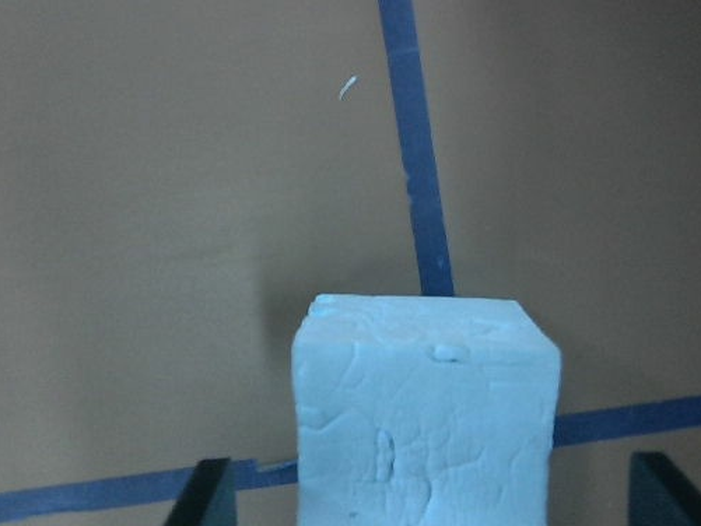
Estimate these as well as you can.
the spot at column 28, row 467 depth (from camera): 217 millimetres
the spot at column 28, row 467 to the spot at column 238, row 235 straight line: 103 millimetres
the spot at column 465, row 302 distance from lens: 192 millimetres
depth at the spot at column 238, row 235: 203 millimetres
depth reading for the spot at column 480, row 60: 192 millimetres
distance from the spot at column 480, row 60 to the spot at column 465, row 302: 73 millimetres
